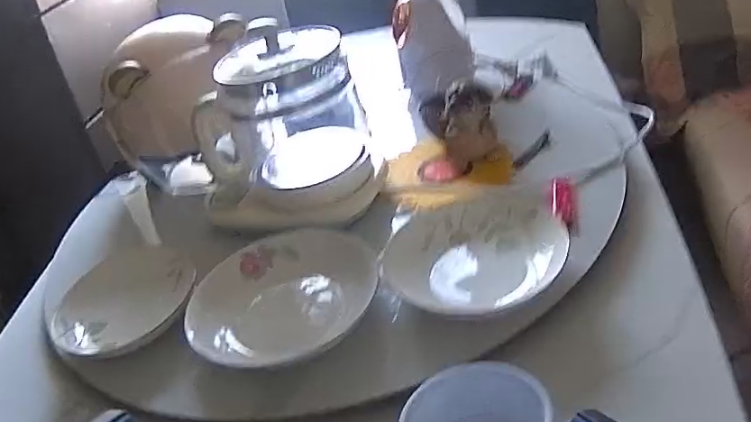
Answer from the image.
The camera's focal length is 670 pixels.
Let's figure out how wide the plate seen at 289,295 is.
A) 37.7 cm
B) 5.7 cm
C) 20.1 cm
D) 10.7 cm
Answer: C
